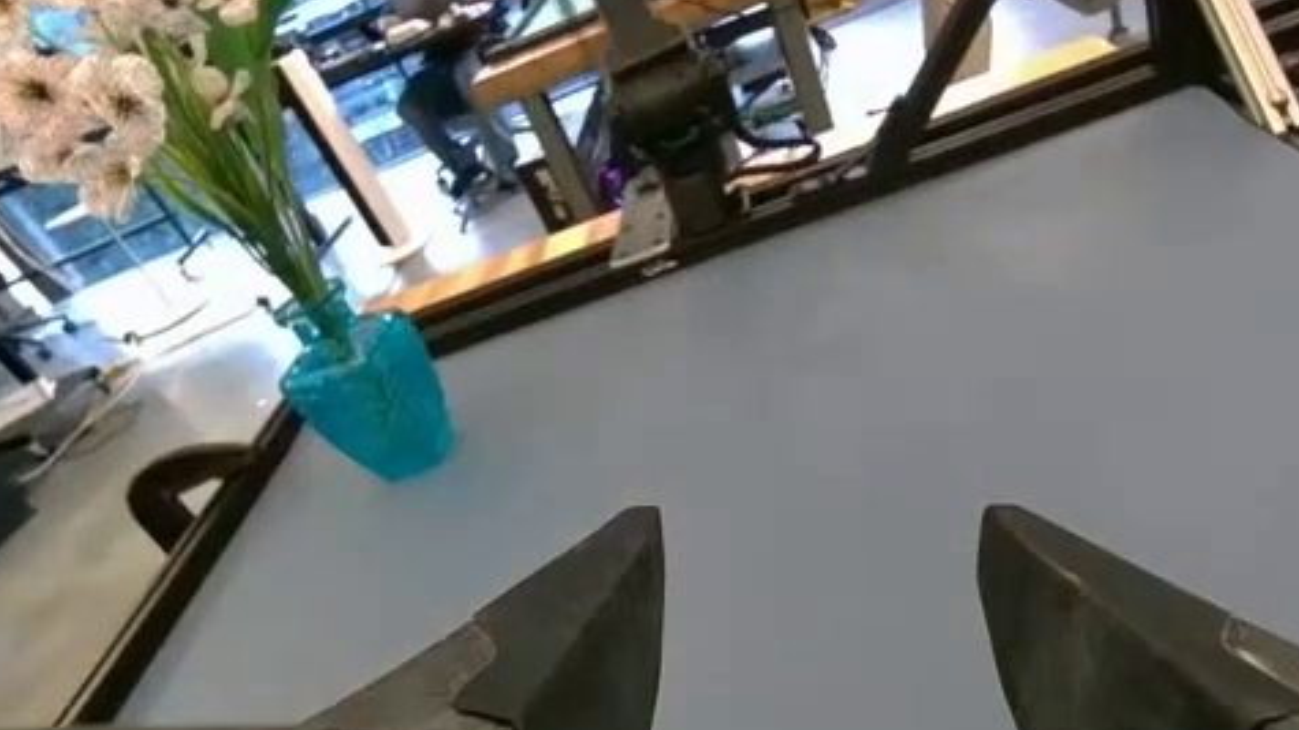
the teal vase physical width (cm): 8.5
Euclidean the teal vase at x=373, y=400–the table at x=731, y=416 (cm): 22.4
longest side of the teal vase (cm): 12.4
